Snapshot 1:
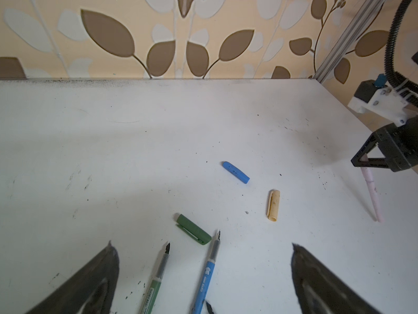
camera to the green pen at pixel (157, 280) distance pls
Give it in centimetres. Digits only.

21.7

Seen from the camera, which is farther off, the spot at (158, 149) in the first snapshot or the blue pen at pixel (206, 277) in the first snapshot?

spot at (158, 149) in the first snapshot

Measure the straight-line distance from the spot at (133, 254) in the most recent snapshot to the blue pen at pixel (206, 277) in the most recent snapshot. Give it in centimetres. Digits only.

10.2

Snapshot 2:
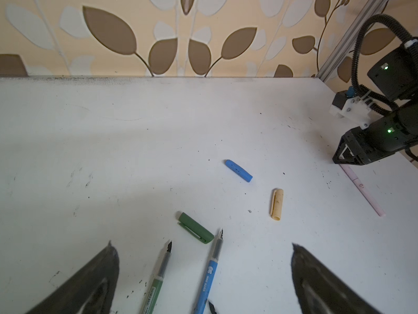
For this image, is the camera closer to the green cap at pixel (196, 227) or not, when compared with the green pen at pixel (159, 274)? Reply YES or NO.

NO.

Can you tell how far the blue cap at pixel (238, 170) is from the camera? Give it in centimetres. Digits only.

33.6

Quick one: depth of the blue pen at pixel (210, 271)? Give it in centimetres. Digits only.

23.0

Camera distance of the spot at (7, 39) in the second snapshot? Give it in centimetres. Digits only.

33.8

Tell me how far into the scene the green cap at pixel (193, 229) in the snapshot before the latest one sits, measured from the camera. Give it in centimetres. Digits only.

26.2

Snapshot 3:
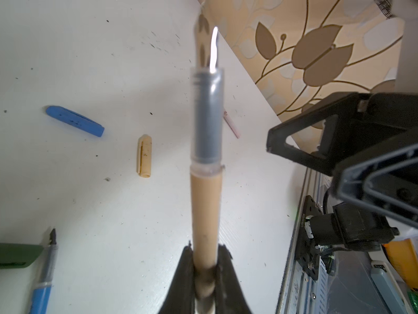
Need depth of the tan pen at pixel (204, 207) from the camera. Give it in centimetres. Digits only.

6.2

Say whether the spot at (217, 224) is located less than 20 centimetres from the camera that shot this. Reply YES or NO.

YES.

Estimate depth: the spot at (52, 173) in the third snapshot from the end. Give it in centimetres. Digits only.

27.0

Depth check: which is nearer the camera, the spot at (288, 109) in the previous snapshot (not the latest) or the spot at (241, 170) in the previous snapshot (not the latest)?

spot at (241, 170) in the previous snapshot (not the latest)

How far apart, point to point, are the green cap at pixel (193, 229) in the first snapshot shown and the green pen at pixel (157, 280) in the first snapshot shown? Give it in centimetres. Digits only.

7.4

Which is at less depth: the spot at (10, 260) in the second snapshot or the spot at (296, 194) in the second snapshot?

spot at (10, 260) in the second snapshot

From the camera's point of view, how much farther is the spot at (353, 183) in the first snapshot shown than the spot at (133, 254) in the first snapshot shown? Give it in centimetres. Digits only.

17.5

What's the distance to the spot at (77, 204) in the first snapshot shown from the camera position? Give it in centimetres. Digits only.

25.4

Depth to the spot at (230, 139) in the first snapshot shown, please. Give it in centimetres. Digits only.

40.4

